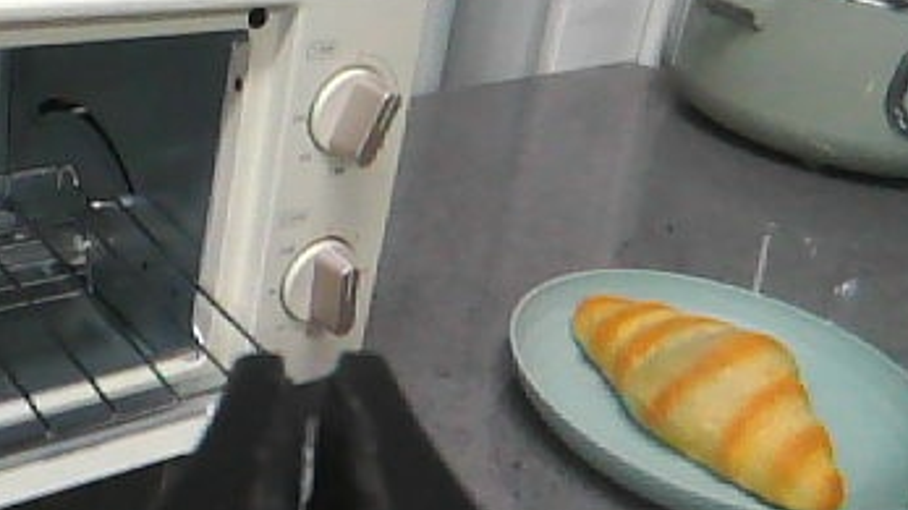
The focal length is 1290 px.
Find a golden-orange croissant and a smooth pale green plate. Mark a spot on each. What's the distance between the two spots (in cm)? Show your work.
Golden-orange croissant: at (718, 388), depth ≈ 57.1 cm
Smooth pale green plate: at (898, 445), depth ≈ 60.7 cm
Offset across the image ≈ 10.1 cm
Depth offset = 60.7 − 57.1 = 3.6 cm
Straight-line distance = √(offset across the image² + depth offset²) = √(10.1² + 3.6²) = 10.7 cm
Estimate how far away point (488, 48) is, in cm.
101.7
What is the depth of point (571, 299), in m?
0.67
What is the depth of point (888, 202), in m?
0.90
